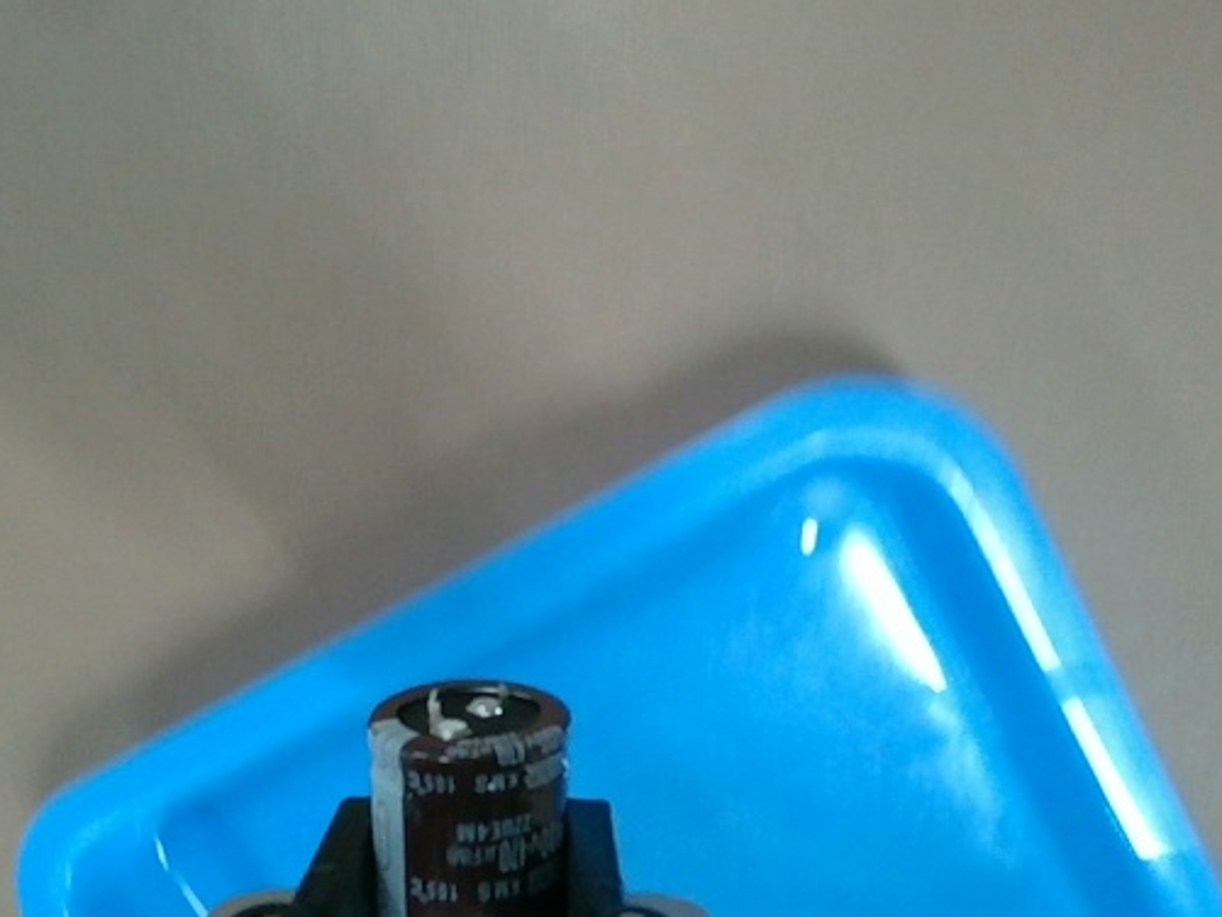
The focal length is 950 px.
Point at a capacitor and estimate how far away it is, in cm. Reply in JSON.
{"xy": [467, 752], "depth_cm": 12.9}
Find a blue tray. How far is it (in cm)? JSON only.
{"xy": [857, 727], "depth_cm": 23.3}
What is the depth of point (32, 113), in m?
0.221
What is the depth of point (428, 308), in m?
0.222
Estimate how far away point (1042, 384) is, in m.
0.212
